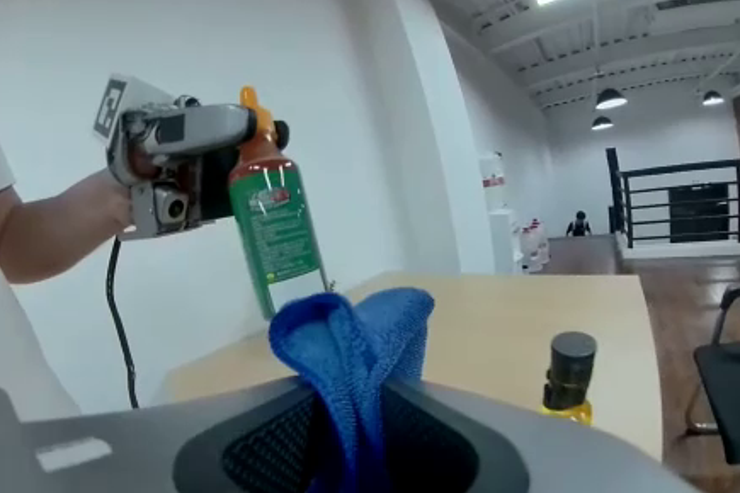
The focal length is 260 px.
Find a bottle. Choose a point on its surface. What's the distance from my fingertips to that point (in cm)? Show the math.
Where the fingertips would meet: at (339, 372), depth ≈ 10.7 cm
Bottle: at (267, 184), depth ≈ 15.3 cm
Ahead = object depth − fingertip depth = 15.3 − 10.7 = 4.6 cm
Right of the fingertips ≈ -4.8 cm
Down from the fingertips ≈ -9.5 cm
Distance = √(ahead² + right² + down²) = √(4.6² + (-4.8)² + (-9.5)²) = 11.6 cm
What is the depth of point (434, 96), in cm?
122.3
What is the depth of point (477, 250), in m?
1.423
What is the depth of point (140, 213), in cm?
18.5
